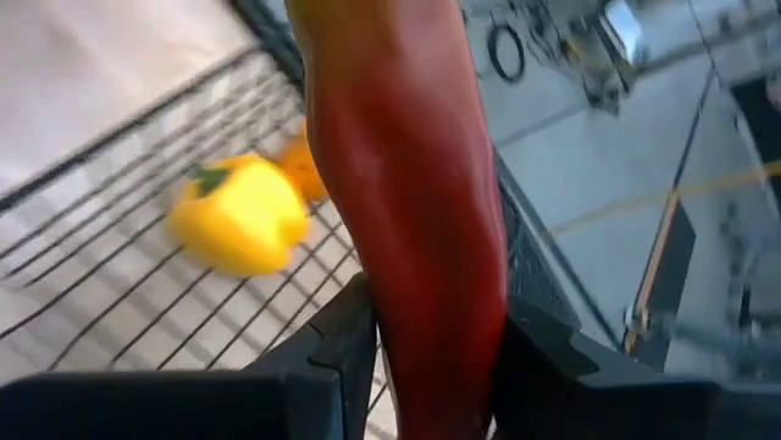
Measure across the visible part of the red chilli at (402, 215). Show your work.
Actual size ≈ 3.2 cm
Edges: (347, 228), (498, 195)
Size in pixels = √((498 - 347)² + (228 - 195)²) = 155 px
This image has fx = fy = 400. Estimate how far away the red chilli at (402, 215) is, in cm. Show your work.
Distance from the camera = focal length × actual size / size in pixels = 400 × 3.2 / 155 = 8.3 cm
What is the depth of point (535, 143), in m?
2.098
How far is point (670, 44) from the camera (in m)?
2.684
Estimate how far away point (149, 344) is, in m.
0.268
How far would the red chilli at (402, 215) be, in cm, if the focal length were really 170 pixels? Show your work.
Distance from the camera = focal length × actual size / size in pixels = 170 × 3.2 / 155 = 3.5 cm
